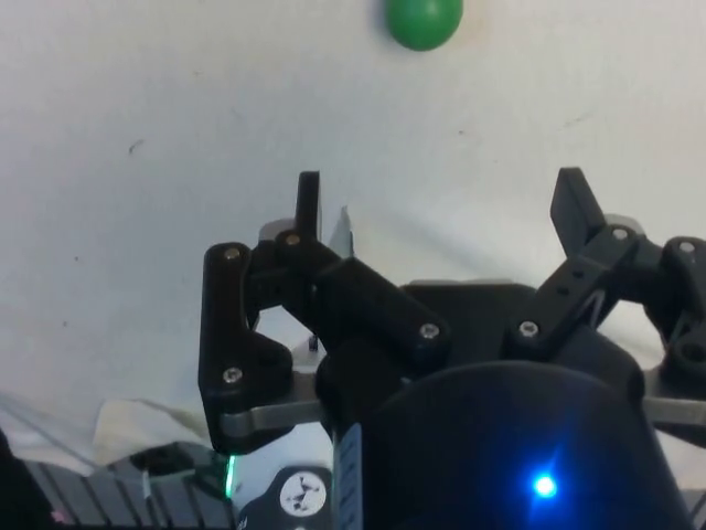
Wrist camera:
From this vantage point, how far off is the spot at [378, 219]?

0.508 m

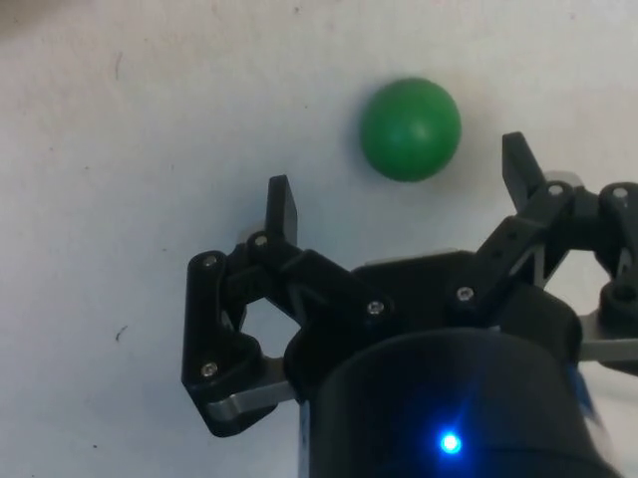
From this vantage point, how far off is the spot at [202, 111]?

0.280 m

